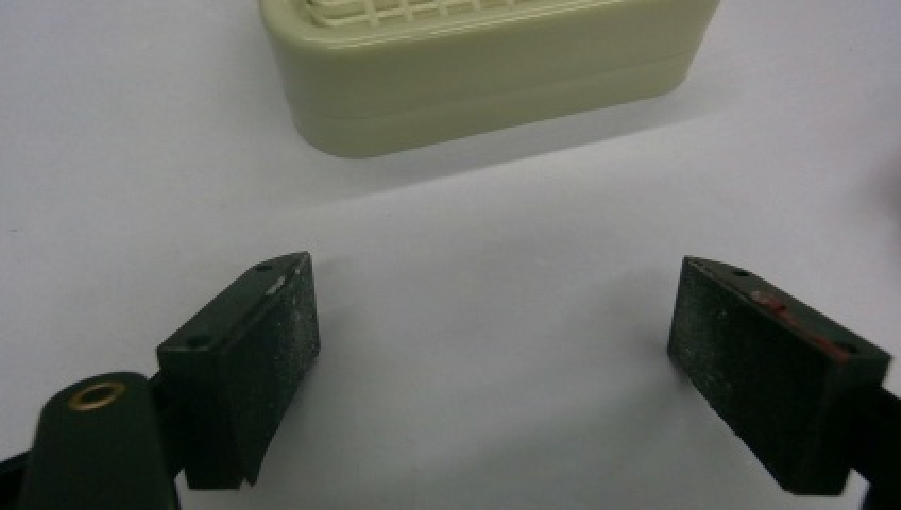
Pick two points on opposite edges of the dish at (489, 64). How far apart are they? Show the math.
Physical size ≈ 11.0 cm
Edge pixels: (283, 78), (683, 78)
Size in pixels = 683 − 283 = 400 px
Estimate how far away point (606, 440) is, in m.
0.093
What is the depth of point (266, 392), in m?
0.070
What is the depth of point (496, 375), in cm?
9.9
